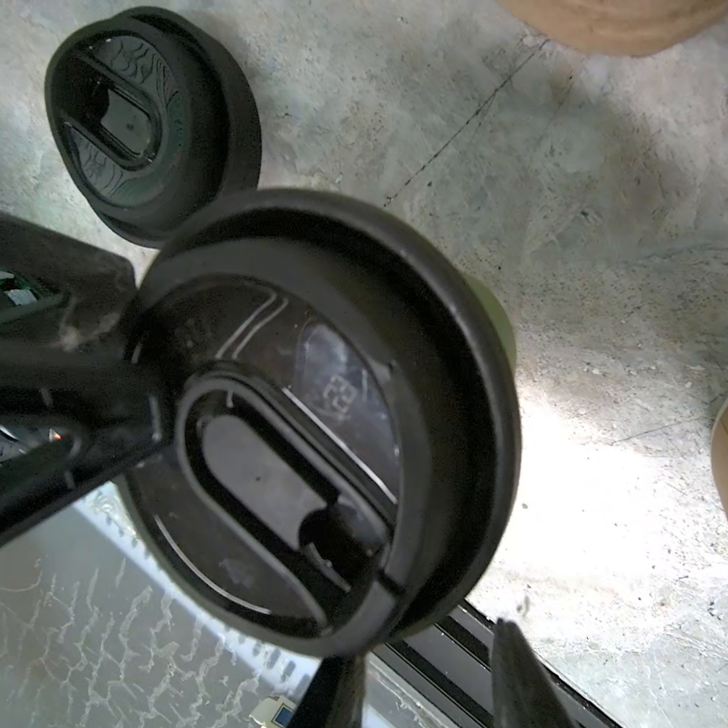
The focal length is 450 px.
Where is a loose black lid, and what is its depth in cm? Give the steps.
Pixel: (152, 124)
Edges: (67, 168), (238, 64)
Size in pixels = √((238 - 67)² + (168 - 64)²) = 200 px
Physical size ≈ 8.4 cm
Depth = focal length × physical size / size in pixels = 450 × 8.4 / 200 = 18.9 cm
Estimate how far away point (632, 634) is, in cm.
19.2
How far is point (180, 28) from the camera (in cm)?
18.0
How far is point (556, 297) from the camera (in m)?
0.172
